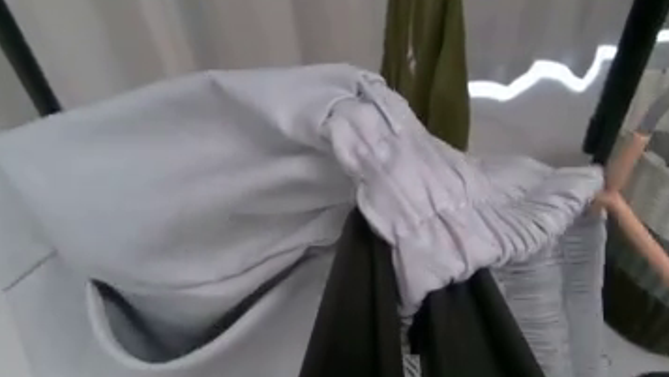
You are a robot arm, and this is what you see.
Estimate depth: the point at 111,15. Give it in feet. Answer: I'd estimate 4.1 feet.
What's the camera's distance to the point at 160,49 in feet? Answer: Somewhere near 4.4 feet.
What distance separates the point at 87,0 from the camera in feet? Answer: Estimated at 3.9 feet.
If I'm looking through this camera, how far away is the point at 156,32 in feet? Answer: Somewhere near 4.3 feet.
How far is the point at 165,59 from me, looking through this camera in feet? Answer: Maybe 4.4 feet.
I need to know: is the point at 319,53 over 3 feet from the camera? Reply YES or NO. Answer: YES.
Quick one: depth of the point at 252,6 in feet? Answer: Close to 4.3 feet.
Let me check the distance from the point at 319,53 to the point at 156,32. Give it in feet. Answer: Looks like 1.2 feet.
